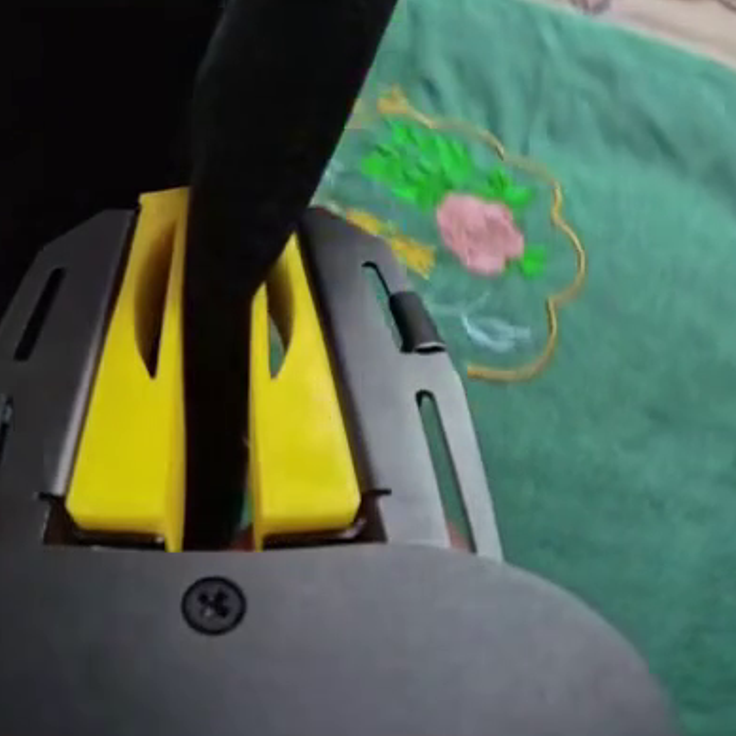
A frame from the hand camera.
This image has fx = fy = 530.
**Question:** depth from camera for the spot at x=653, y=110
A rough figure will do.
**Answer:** 21 inches, roughly.

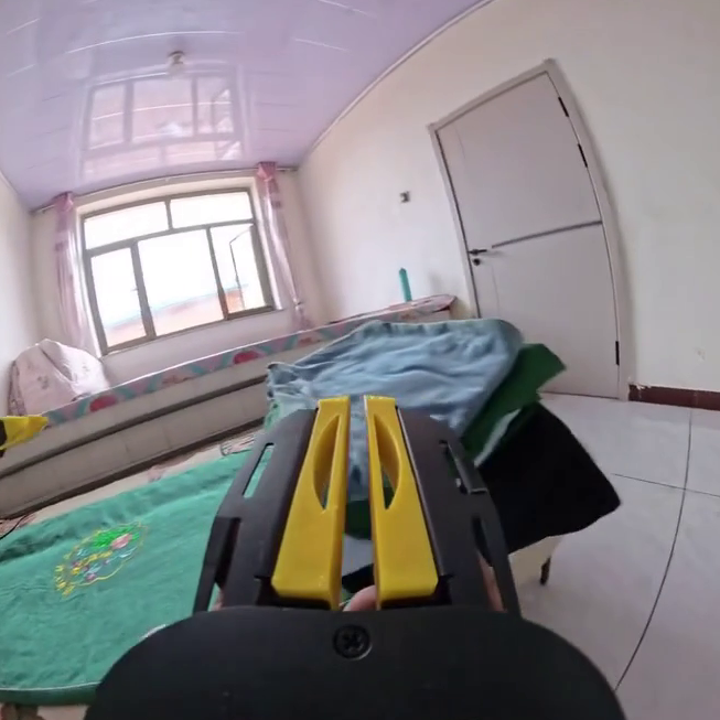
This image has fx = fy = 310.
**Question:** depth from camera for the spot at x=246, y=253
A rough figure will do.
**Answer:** 188 inches, roughly.

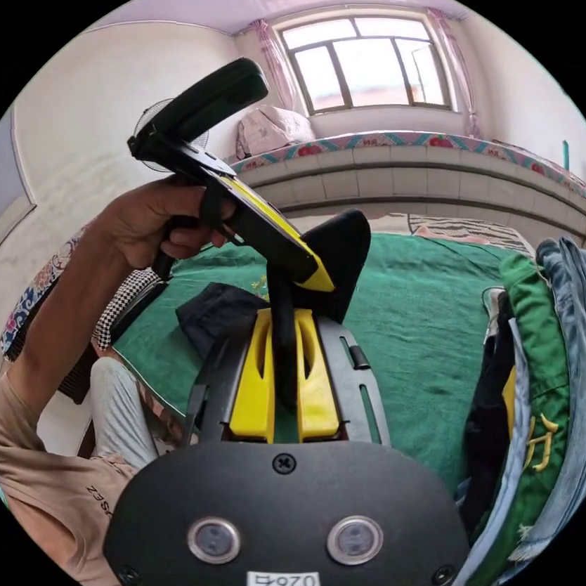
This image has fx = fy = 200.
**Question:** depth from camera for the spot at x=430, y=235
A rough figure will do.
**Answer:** 30 inches, roughly.

